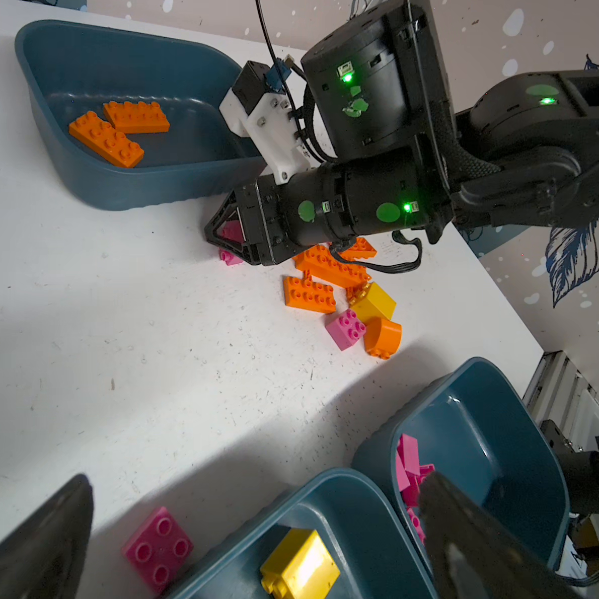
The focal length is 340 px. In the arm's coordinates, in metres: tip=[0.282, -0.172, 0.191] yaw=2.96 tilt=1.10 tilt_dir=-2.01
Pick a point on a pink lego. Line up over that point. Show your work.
Pink lego: at (158, 546)
Spot straight below the gripper: (133, 513)
Offset right in the image ≈ 0.014 m
Offset up in the image ≈ -0.018 m
Image right, in the arm's axes = (cos(yaw), sin(yaw)) = (cos(2.96), sin(2.96)) = (-0.984, 0.181)
Image up, in the arm's axes = (-sin(yaw), cos(yaw)) = (-0.181, -0.984)
Move = offset right × image right + offset up × image up = 0.014 × (-0.984, 0.181) + (-0.018) × (-0.181, -0.984) = (-0.011, 0.020) m
New position = tip + move = (0.282, -0.172) + (-0.011, 0.020) = (0.271, -0.152) m
Distance to move = √((-0.011)² + 0.020²) = 0.023 m
Lined up to begin with (within 0.02 m)? 0.023 ≥ 0.02, so no
